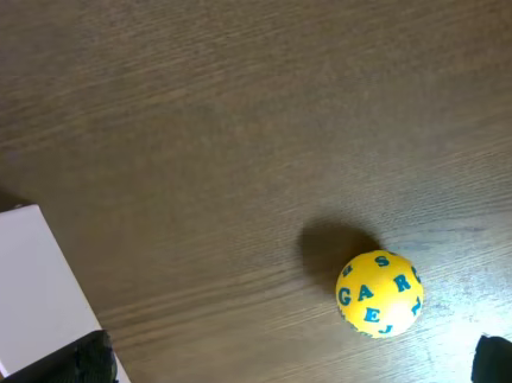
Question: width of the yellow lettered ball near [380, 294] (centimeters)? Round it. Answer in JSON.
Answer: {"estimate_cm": 6}

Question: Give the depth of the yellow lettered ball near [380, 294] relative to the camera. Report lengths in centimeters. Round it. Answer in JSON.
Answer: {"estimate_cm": 26}

